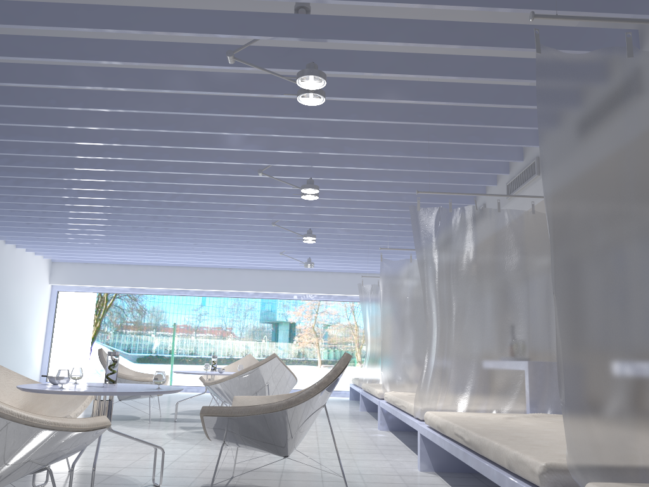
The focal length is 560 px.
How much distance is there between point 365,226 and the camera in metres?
7.60

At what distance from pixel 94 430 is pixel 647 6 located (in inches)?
126

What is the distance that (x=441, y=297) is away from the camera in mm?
4029

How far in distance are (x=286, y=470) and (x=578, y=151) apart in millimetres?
2716

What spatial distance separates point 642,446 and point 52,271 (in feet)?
37.5

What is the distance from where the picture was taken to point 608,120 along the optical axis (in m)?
1.99

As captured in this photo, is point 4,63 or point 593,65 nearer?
point 593,65

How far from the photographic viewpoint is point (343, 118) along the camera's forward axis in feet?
13.6

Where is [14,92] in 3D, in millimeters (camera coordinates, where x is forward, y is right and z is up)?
(4121, -2270, 1104)

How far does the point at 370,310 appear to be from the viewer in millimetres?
8413

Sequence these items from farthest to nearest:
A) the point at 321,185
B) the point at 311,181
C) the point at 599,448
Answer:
the point at 321,185, the point at 311,181, the point at 599,448

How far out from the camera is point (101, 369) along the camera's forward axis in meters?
12.6

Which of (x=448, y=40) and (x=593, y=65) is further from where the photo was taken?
(x=448, y=40)

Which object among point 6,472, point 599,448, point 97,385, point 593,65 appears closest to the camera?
point 599,448

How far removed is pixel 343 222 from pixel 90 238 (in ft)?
13.6

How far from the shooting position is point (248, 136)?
191 inches

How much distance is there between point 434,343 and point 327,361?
9.00 m

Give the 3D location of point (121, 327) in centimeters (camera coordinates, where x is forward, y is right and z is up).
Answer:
(1278, -462, -191)

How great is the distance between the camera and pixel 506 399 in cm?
395

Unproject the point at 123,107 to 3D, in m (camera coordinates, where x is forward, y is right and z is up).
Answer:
(4.12, -1.47, 1.00)

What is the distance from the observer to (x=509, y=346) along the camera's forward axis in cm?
402

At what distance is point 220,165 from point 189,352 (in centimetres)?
814

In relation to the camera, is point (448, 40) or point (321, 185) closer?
point (448, 40)
